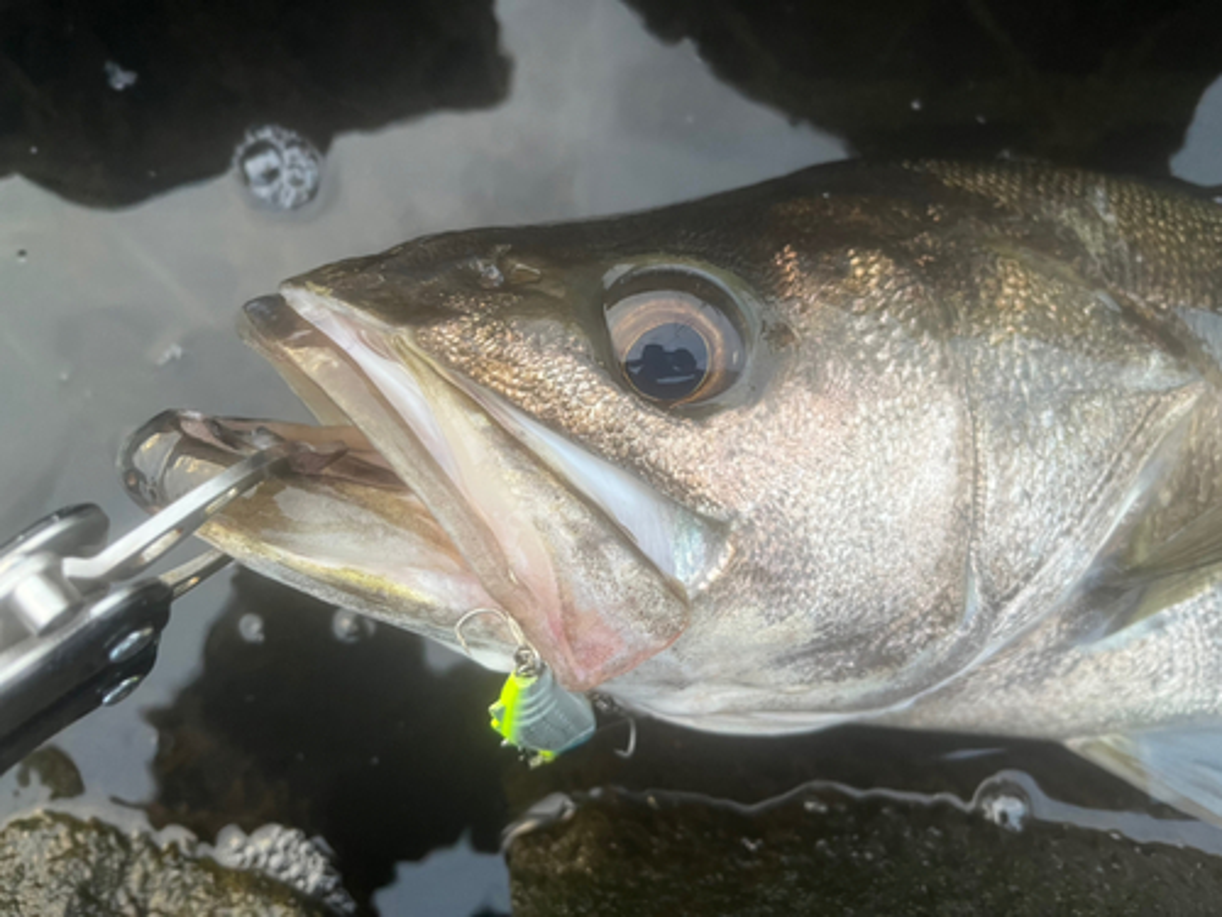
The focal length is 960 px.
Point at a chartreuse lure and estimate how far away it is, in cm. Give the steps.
Pixel: (536, 703)
Edge pixels: (477, 610), (565, 749)
Size in the image = √((565 − 477)² + (749 − 610)²) = 165 px
Real size ≈ 2.3 cm
Distance from the camera = focal length × real size / size in the image = 960 × 2.3 / 165 = 13.4 cm
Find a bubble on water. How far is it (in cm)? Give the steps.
Pixel: (279, 167)
Edge pixels: (243, 140), (316, 194)
Size in the image = √((316 − 243)² + (194 − 140)²) = 91 px
Real size ≈ 1.9 cm
Distance from the camera = focal length × real size / size in the image = 960 × 1.9 / 91 = 20.0 cm
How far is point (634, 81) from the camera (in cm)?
20.1
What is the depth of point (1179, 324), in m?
0.15
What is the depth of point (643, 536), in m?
0.12
